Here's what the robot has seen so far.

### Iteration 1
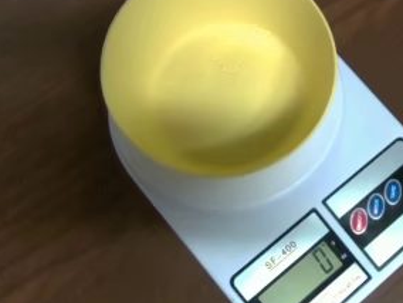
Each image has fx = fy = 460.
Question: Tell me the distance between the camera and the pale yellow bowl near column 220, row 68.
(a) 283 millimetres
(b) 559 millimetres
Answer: (a) 283 millimetres

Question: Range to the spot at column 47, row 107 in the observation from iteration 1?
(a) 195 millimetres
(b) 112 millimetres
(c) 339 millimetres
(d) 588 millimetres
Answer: (c) 339 millimetres

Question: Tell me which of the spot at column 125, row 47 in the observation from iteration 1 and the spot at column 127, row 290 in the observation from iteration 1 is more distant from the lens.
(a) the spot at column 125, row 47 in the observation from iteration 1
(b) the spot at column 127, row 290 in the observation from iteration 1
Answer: (b) the spot at column 127, row 290 in the observation from iteration 1


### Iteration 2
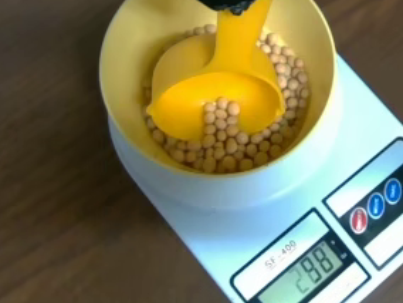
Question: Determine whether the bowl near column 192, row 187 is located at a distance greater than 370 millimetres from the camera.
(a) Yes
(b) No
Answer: (b) No

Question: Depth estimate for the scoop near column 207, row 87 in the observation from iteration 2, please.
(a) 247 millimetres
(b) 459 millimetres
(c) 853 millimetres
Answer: (a) 247 millimetres

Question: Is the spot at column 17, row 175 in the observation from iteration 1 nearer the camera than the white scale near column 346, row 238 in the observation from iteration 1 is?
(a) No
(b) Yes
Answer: (a) No

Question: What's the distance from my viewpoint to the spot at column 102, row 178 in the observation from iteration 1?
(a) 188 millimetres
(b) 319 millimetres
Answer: (b) 319 millimetres

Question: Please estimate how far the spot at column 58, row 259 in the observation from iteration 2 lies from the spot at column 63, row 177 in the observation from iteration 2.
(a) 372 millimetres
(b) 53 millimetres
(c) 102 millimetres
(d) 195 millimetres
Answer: (b) 53 millimetres

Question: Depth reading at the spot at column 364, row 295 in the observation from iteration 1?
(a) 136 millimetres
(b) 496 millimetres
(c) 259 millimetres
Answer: (c) 259 millimetres

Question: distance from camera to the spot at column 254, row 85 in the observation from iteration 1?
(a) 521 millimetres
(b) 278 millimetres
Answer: (b) 278 millimetres

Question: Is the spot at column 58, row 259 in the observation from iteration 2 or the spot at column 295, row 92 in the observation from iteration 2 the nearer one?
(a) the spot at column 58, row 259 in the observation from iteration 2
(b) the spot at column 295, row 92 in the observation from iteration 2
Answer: (b) the spot at column 295, row 92 in the observation from iteration 2

